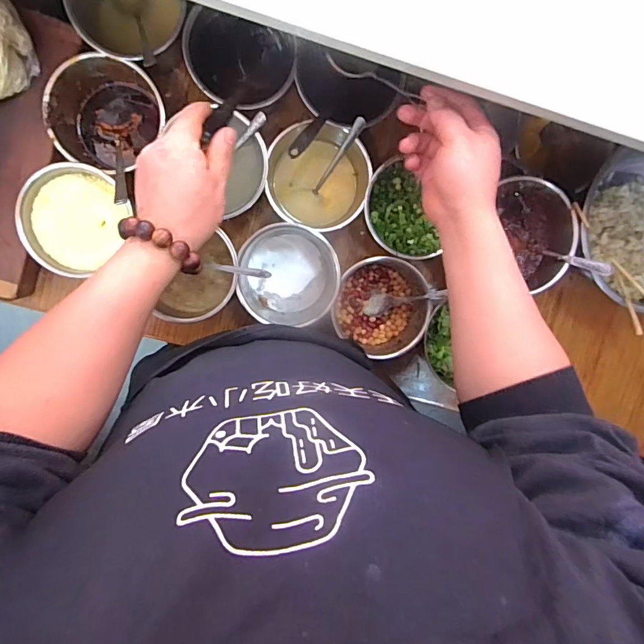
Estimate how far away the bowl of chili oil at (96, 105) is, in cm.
55.8
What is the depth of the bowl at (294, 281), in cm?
60.0
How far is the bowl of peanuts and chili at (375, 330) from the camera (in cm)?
61.3
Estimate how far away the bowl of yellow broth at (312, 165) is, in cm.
58.3
